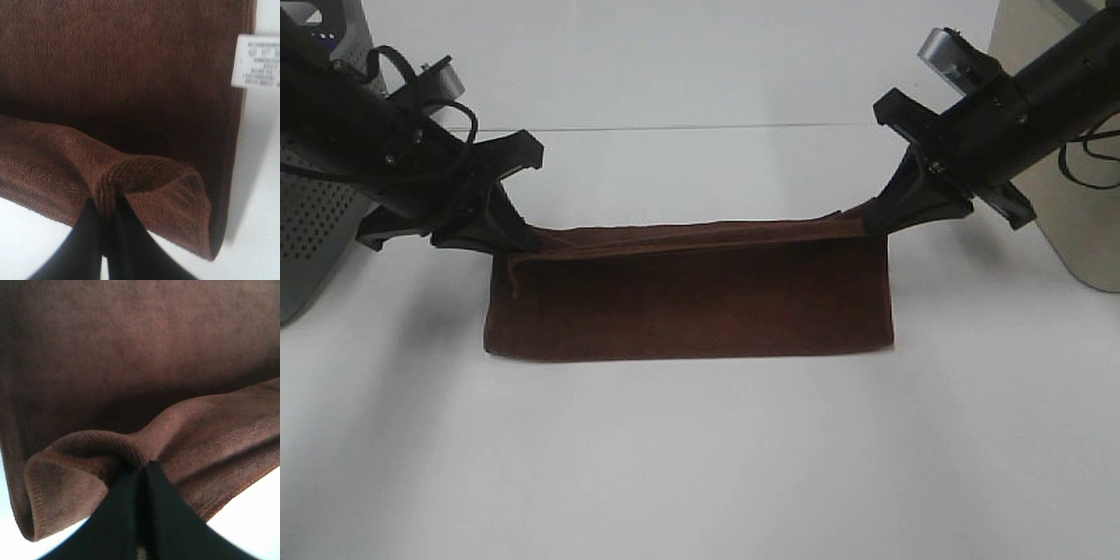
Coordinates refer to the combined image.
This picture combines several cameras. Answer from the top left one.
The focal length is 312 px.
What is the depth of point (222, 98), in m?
0.17
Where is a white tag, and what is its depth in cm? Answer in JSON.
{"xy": [268, 61], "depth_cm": 15.3}
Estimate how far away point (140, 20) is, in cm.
18.9
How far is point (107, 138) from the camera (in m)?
0.22
